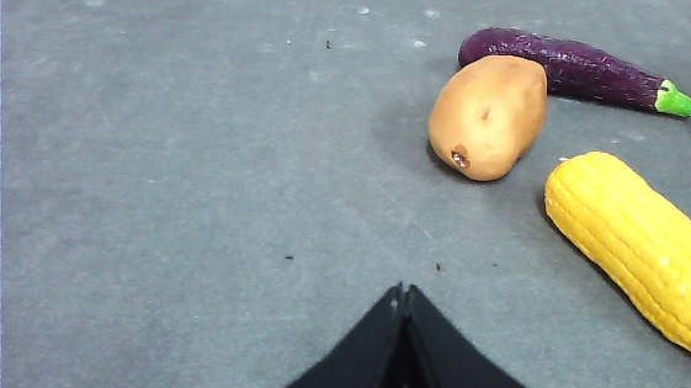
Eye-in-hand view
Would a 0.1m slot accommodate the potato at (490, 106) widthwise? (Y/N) Y.
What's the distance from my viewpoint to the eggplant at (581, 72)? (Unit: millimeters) Roughly 396mm.
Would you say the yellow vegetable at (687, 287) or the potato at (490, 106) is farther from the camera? The potato.
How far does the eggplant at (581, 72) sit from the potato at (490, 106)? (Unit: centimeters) Roughly 12.9cm.
